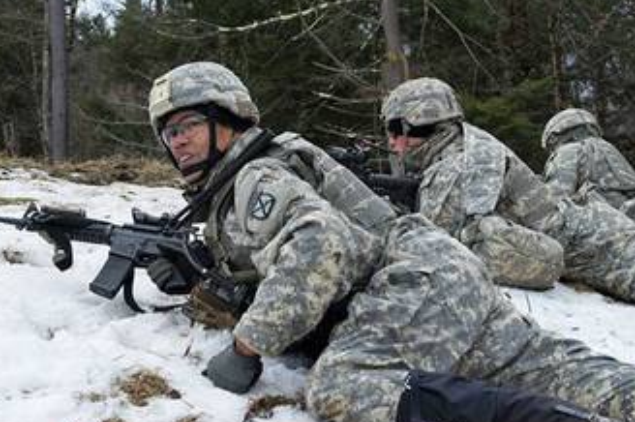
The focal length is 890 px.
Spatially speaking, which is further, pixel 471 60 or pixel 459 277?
pixel 471 60

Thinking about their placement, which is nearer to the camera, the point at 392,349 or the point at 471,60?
the point at 392,349

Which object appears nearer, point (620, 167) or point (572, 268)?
point (572, 268)

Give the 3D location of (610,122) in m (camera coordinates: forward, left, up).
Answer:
(15.98, -5.39, 1.62)

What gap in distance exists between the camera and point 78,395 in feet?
11.8

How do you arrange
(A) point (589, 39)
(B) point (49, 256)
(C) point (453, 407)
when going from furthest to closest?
(A) point (589, 39) → (B) point (49, 256) → (C) point (453, 407)

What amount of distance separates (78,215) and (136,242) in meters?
0.45

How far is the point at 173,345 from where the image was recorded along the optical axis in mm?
4355

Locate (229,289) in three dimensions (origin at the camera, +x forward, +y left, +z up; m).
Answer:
(4.16, 0.41, -0.36)

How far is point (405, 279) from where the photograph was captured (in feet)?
12.1

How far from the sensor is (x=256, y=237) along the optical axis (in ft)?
12.5

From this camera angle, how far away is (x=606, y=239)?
6320 mm

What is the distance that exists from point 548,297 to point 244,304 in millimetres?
2763

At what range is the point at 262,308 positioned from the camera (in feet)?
11.7

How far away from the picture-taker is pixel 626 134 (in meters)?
15.7

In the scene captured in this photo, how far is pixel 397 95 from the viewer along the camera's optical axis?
6.56 m

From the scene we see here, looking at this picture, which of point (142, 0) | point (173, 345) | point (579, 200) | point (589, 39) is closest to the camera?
point (173, 345)

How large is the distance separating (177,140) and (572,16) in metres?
13.9

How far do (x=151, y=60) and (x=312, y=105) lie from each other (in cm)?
342

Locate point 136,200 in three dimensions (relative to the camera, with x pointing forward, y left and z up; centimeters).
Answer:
(858, 172, 10)

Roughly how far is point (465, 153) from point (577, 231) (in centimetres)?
105

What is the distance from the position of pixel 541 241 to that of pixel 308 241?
2.96m

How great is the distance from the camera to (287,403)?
3.73m
